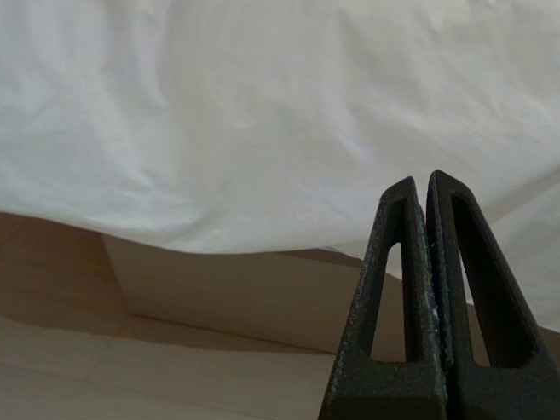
Operator: Depth check: which is nearer the camera, pixel (x=205, y=333) or pixel (x=304, y=99)? Answer in a sentence.
Robot: Pixel (x=304, y=99) is in front.
Operator: Depth check: which is nearer the camera, pixel (x=200, y=388) or pixel (x=118, y=209)? Answer in a sentence.
Robot: Pixel (x=118, y=209) is in front.
Operator: Depth check: which is nearer the camera, pixel (x=133, y=255) or pixel (x=331, y=45)? Answer in a sentence.
Robot: Pixel (x=331, y=45) is in front.
Operator: what depth is pixel (x=203, y=289) at
Tell me briefly.
Robot: Close to 88.6 centimeters.
Operator: Next, the distance between pixel (x=200, y=388) and pixel (x=205, y=333). Tell me briefly.
Robot: Looks like 10.0 centimeters.
